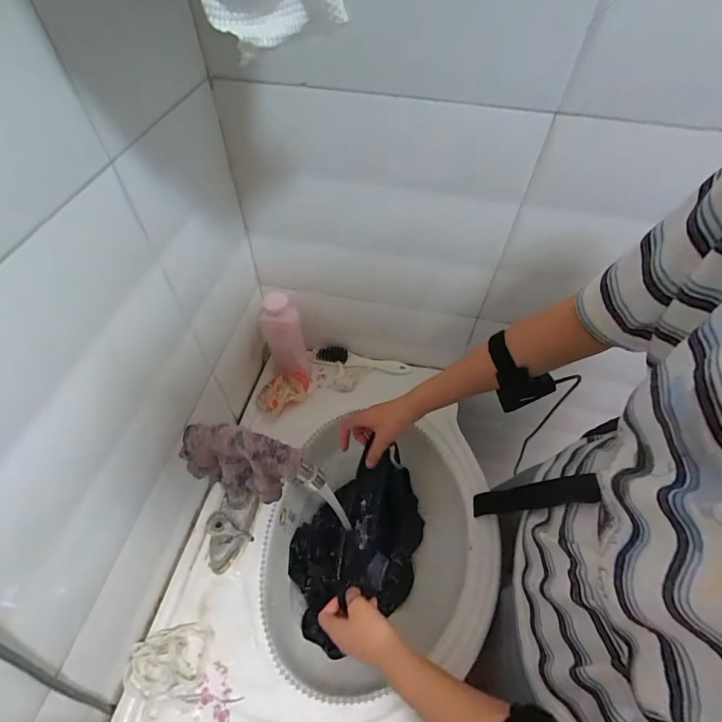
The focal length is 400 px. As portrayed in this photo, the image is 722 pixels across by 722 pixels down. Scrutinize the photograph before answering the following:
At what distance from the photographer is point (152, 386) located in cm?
46.0

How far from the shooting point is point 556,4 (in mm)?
328

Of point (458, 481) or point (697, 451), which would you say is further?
point (458, 481)

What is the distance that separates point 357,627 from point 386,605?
0.492ft

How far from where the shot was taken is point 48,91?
33.7cm

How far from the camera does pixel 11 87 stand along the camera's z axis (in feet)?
1.101

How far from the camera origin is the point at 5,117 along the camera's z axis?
0.357m

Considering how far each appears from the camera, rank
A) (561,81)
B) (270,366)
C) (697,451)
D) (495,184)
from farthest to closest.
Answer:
(270,366), (495,184), (561,81), (697,451)

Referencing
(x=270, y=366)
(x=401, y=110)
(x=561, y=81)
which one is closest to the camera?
(x=561, y=81)

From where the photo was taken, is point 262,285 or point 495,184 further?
point 262,285

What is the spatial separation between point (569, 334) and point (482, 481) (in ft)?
0.992

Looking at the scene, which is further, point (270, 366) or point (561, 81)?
point (270, 366)

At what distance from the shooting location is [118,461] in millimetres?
452

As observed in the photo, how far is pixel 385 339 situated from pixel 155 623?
1.759 ft

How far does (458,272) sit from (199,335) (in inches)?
14.75

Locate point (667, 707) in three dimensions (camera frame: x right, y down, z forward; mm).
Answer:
(186, 211, 243)

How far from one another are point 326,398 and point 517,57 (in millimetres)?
557

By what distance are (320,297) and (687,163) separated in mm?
503

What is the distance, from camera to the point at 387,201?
1.693 feet

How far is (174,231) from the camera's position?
0.435 meters

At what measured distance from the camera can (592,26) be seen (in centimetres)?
34.1

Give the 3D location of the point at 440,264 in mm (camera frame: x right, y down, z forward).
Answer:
(115, -140, 581)

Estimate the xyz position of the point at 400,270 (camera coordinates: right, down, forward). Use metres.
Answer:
(0.059, -0.137, 0.607)
